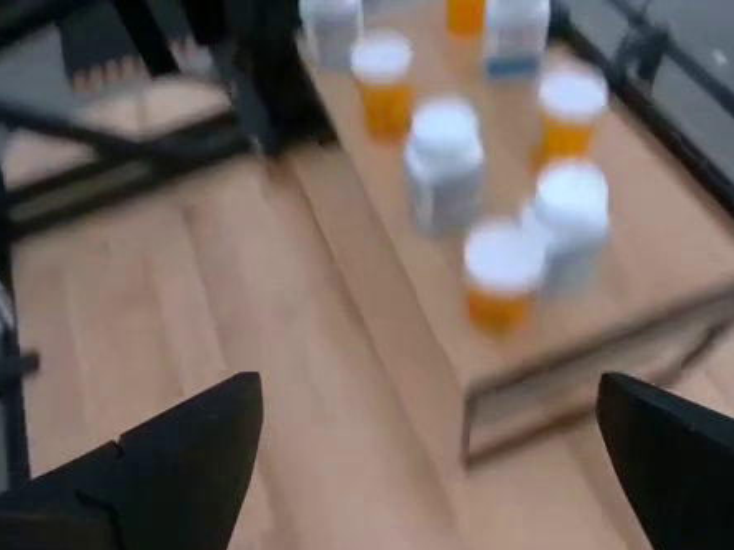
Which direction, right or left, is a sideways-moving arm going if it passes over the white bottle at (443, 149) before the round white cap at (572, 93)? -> right
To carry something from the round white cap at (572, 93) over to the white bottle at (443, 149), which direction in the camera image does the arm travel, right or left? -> left
